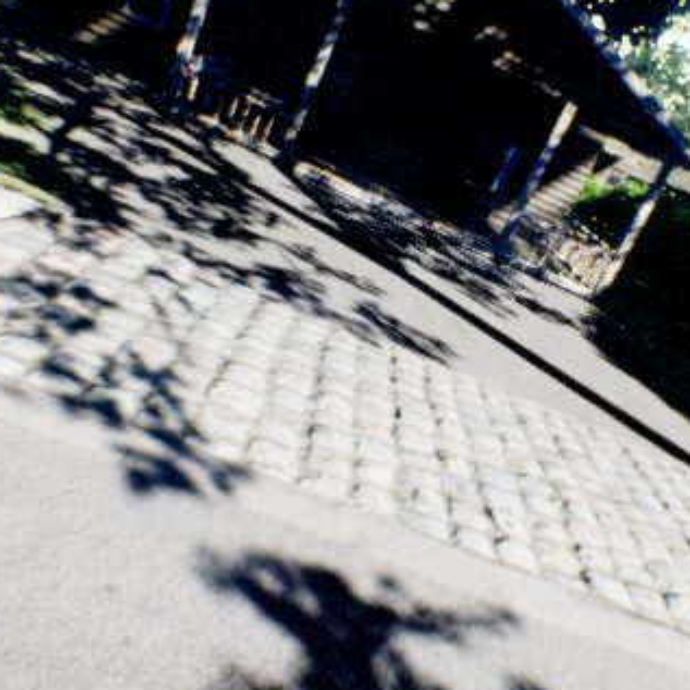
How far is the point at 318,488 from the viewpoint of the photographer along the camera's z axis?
461 cm

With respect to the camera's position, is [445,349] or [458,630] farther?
[445,349]

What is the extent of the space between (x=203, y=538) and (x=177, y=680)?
85 cm

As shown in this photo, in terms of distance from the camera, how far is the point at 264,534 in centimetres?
403

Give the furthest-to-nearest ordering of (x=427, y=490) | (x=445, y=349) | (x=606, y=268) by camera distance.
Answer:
1. (x=606, y=268)
2. (x=445, y=349)
3. (x=427, y=490)

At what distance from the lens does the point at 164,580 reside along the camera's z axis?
3493 mm

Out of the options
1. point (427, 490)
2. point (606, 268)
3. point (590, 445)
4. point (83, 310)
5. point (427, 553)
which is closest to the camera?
point (427, 553)

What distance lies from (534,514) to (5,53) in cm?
1253

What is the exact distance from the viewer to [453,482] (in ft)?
17.4

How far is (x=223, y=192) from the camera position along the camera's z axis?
10428mm

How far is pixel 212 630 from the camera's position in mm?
3339

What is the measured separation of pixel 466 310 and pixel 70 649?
7.88 meters

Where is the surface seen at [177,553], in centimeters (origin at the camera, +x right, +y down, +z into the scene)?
(-80, 102, 367)

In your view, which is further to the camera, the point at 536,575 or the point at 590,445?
the point at 590,445

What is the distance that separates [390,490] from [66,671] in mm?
2415

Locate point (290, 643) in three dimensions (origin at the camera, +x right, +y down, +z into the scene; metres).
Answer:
(-0.22, 1.38, 3.43)

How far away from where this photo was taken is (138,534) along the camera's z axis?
3687mm

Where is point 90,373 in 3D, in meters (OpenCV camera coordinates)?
(-1.61, 0.16, 4.77)

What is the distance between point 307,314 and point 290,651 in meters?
4.33

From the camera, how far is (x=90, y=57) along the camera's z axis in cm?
1646

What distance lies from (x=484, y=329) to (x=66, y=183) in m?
5.50

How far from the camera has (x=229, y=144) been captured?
14005 mm

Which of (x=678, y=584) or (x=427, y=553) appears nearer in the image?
(x=427, y=553)
